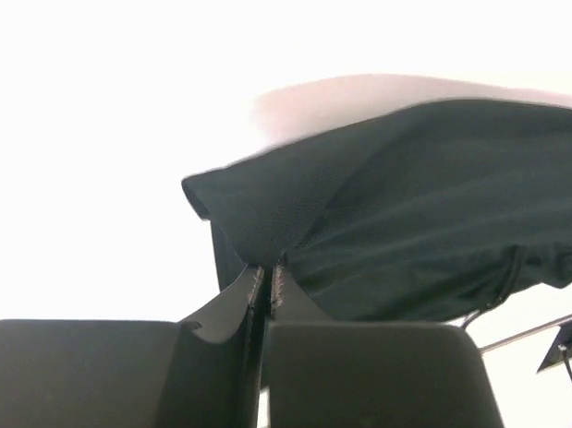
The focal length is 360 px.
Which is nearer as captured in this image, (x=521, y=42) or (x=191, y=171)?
(x=191, y=171)

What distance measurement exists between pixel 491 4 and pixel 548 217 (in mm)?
249

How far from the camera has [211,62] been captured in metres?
0.232

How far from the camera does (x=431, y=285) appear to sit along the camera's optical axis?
409 mm

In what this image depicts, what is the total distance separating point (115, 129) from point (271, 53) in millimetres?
114

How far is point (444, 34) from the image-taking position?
27.7cm

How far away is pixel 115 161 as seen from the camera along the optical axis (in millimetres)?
241

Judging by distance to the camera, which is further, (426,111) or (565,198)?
(565,198)

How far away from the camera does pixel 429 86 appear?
0.967 ft

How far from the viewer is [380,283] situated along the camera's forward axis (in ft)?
1.258

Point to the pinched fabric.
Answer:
(267,230)

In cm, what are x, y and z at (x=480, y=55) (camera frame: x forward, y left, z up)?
(29.8, -16.2, 13.1)

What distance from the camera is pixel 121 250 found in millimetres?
272

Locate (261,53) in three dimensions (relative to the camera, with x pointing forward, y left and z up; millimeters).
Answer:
(240, 16, 106)

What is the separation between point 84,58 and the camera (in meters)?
0.208

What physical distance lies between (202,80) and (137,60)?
0.133 ft

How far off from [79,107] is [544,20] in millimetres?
368

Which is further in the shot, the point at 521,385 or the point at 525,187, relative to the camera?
the point at 521,385
